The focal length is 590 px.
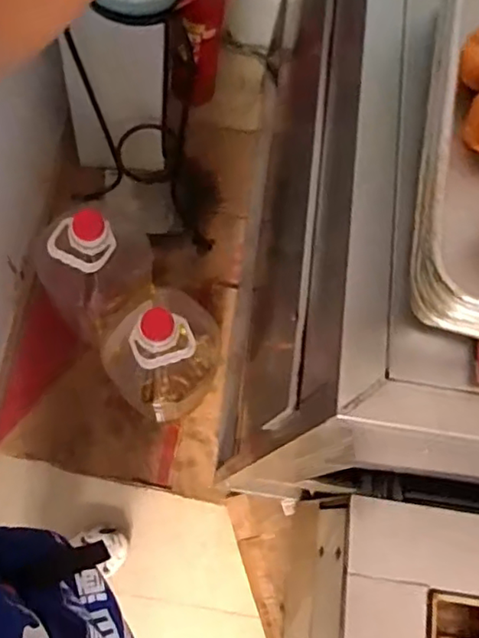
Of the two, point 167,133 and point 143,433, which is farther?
point 167,133

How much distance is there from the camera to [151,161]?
5.389 ft

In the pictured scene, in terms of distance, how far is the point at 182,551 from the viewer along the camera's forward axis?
55.41 inches

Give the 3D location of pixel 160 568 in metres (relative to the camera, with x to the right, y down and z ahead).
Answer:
(-0.197, 0.608, 1.388)

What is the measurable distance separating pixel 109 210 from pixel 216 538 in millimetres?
925

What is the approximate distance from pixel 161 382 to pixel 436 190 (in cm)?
107.9

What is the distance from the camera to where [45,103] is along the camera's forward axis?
1434 millimetres

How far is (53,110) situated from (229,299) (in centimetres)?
67.3

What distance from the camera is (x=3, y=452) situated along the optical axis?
140.7 cm

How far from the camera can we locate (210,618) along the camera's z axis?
1.366m

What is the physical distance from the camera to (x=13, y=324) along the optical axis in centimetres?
135.7

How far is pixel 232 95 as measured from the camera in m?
1.912

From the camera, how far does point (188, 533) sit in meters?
1.423

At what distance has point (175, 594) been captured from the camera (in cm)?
137.2

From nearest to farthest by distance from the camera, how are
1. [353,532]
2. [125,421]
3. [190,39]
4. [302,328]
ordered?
1. [302,328]
2. [353,532]
3. [125,421]
4. [190,39]

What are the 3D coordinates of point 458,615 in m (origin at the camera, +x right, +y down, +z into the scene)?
(0.279, 0.387, 0.786)

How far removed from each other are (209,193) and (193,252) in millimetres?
168

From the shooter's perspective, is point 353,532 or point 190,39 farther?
point 190,39

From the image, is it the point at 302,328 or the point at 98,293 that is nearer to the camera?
the point at 302,328

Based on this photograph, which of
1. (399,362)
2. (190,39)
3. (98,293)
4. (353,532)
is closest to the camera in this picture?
(399,362)

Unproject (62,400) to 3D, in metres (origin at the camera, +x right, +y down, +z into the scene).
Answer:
(-0.446, 0.204, 1.414)

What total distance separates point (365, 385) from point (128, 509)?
1.053m

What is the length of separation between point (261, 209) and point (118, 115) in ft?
1.489
